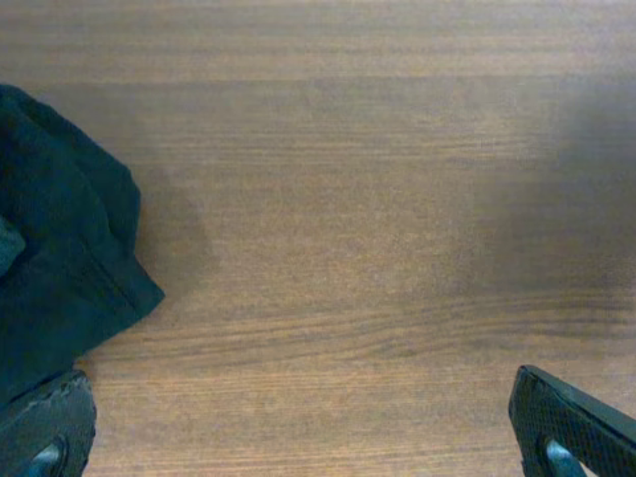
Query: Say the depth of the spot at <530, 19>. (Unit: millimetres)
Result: 485 mm.
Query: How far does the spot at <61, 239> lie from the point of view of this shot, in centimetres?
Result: 25.9 cm.
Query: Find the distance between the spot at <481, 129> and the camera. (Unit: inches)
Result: 16.0 in.
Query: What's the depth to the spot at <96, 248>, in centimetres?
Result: 26.5 cm.
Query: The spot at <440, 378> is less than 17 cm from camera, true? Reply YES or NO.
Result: NO.
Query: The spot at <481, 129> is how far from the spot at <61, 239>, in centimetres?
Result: 35.9 cm.
